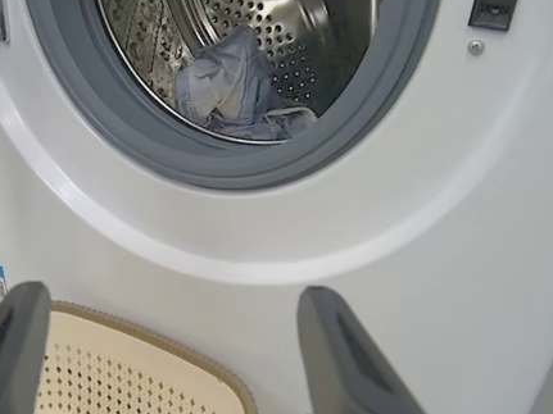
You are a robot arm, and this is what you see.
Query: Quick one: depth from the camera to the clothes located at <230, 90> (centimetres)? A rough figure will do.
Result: 58 cm, roughly.
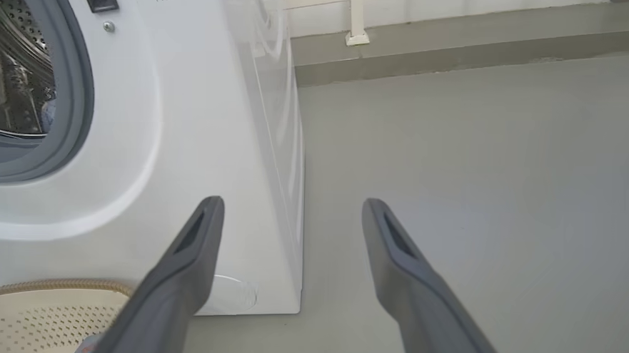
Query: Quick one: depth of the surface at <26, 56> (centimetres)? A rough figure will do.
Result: 51 cm, roughly.
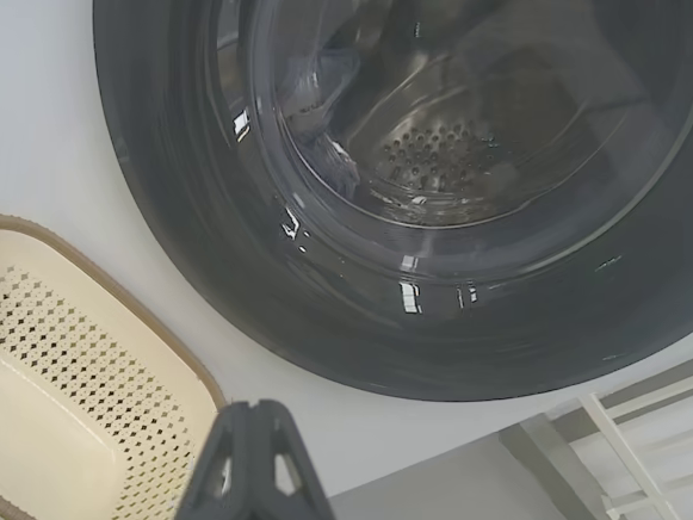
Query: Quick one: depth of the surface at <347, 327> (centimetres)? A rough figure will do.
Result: 45 cm, roughly.
